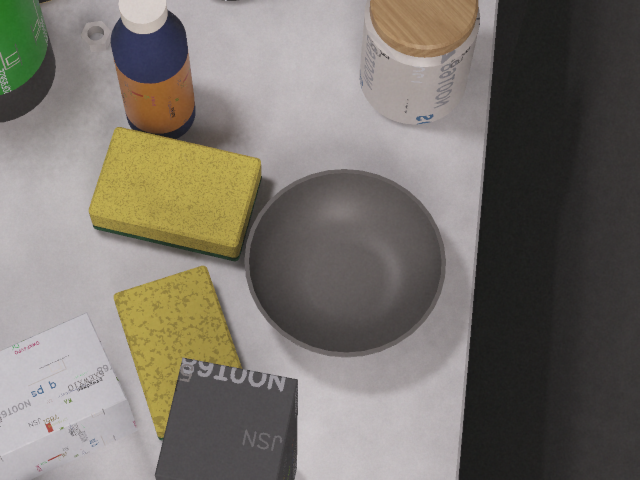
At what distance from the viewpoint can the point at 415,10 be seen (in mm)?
1030

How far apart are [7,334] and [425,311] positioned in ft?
0.93

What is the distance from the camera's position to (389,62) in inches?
41.19

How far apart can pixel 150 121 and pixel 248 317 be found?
153mm

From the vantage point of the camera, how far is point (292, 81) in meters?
1.14

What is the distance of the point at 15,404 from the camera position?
96.2 cm

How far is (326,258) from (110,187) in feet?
0.51

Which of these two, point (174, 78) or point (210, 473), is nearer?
point (210, 473)

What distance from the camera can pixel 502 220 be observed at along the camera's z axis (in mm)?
1740

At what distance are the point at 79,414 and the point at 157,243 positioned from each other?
166 millimetres

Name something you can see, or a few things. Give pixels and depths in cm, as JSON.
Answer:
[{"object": "bowl", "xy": [345, 263], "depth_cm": 107.8}, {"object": "bottle", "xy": [153, 68], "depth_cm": 101.5}]

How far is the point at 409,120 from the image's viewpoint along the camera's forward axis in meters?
1.11

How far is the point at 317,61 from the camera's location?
1.14 metres

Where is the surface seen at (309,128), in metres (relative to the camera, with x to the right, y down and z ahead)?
(-0.008, -0.080, 1.121)

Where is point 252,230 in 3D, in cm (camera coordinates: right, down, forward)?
(-4.5, -0.6, 104.8)

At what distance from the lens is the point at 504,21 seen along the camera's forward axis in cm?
214.1

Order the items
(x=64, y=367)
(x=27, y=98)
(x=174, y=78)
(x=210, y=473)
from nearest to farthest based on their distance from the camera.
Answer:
(x=210, y=473) < (x=64, y=367) < (x=174, y=78) < (x=27, y=98)
